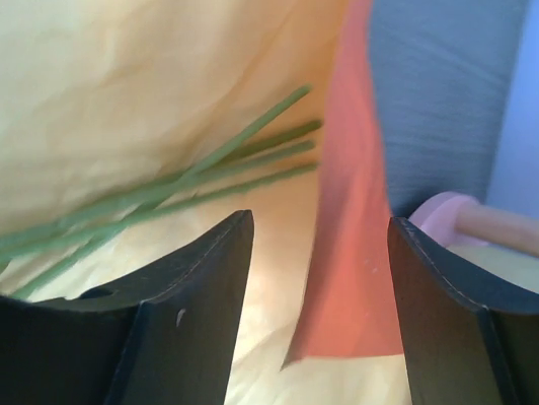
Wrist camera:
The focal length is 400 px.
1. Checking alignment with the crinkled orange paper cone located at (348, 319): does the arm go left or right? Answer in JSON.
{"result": "right"}
